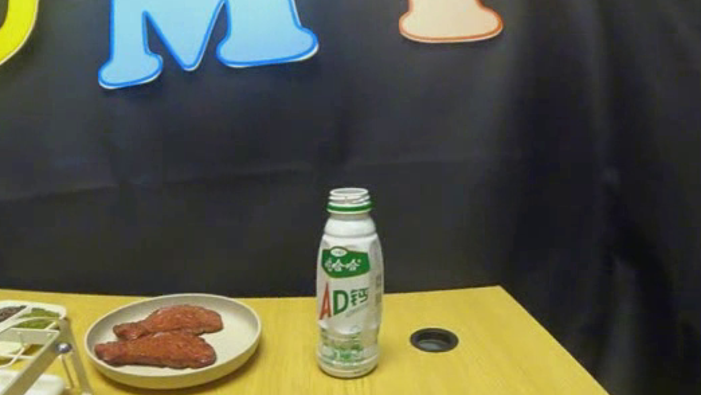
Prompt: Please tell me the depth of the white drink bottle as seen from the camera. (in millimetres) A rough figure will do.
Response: roughly 356mm

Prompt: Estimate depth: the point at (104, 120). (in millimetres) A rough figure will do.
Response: roughly 565mm

